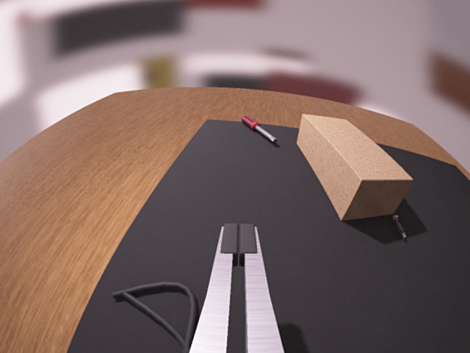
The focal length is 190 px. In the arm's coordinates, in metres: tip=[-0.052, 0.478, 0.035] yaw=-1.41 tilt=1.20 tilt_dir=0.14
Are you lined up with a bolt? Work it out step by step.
Bolt: pixel (398, 226)
Going straight down, the gripper lands at: (235, 272)
Error right in the image ≈ 0.194 m
Error up in the image ≈ 0.035 m
Image right, in the arm's axes = (cos(yaw), sin(yaw)) = (cos(-1.41), sin(-1.41)) = (0.160, -0.987)
Image up, in the arm's axes = (-sin(yaw), cos(yaw)) = (0.987, 0.160)
Move = error right * image right + error up * image up = 0.194 * (0.160, -0.987) + 0.035 * (0.987, 0.160) = (0.066, -0.186) m
Goal = tip + move = (-0.052, 0.478) + (0.066, -0.186) = (0.014, 0.292) m
Distance to move = sqrt(0.066^2 + (-0.186)^2) = 0.197 m
Lined up (within 0.02 m)? 0.197 >= 0.02, so no
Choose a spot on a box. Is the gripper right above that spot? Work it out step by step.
Box: pixel (352, 168)
Going straight down, the gripper lands at: (235, 272)
Error right in the image ≈ 0.114 m
Error up in the image ≈ 0.076 m
Image right, in the arm's axes = (cos(yaw), sin(yaw)) = (cos(-1.41), sin(-1.41)) = (0.160, -0.987)
Image up, in the arm's axes = (-sin(yaw), cos(yaw)) = (0.987, 0.160)
Move = error right * image right + error up * image up = 0.114 * (0.160, -0.987) + 0.076 * (0.987, 0.160) = (0.093, -0.100) m
Goal = tip + move = (-0.052, 0.478) + (0.093, -0.100) = (0.041, 0.378) m
Distance to move = sqrt(0.093^2 + (-0.100)^2) = 0.137 m
Lined up (within 0.02 m)? 0.137 >= 0.02, so no
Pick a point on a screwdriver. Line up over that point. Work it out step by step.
Screwdriver: pixel (256, 127)
Going straight down, the gripper lands at: (235, 272)
Error right in the image ≈ 0.034 m
Error up in the image ≈ 0.269 m
Image right, in the arm's axes = (cos(yaw), sin(yaw)) = (cos(-1.41), sin(-1.41)) = (0.160, -0.987)
Image up, in the arm's axes = (-sin(yaw), cos(yaw)) = (0.987, 0.160)
Move = error right * image right + error up * image up = 0.034 * (0.160, -0.987) + 0.269 * (0.987, 0.160) = (0.271, 0.009) m
Goal = tip + move = (-0.052, 0.478) + (0.271, 0.009) = (0.219, 0.487) m
Distance to move = sqrt(0.271^2 + 0.009^2) = 0.271 m
Lined up to begin with (within 0.02 m)? 0.271 >= 0.02, so no
